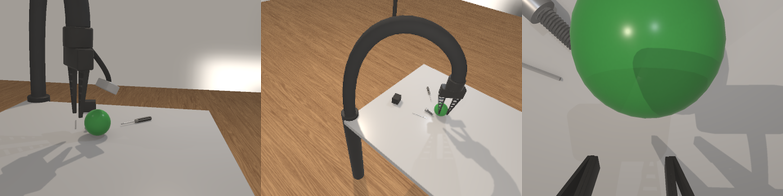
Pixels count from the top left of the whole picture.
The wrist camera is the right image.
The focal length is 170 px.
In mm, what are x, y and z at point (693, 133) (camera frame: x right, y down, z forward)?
(39, 34, 160)

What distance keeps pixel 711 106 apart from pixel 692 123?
0.078 ft

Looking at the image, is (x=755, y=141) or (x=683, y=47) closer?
(x=683, y=47)

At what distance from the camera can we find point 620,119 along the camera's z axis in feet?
0.510

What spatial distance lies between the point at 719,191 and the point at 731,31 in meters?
0.183

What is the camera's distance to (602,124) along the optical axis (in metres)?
0.159

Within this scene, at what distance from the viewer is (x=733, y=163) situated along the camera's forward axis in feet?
0.583

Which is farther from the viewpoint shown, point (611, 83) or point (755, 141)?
point (755, 141)

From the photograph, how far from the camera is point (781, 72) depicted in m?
0.128

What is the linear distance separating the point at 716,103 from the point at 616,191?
0.544ft

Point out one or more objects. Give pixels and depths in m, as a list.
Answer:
- bolt (543,15): 0.101 m
- ball (648,49): 0.052 m

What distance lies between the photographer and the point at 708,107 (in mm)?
145

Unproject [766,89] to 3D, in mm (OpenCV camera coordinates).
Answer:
(92, -7, 135)

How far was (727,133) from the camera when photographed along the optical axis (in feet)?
0.520

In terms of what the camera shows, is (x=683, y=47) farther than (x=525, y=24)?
No

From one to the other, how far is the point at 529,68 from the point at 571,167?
119mm

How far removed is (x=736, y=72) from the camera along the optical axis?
0.129 meters

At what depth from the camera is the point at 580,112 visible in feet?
0.502
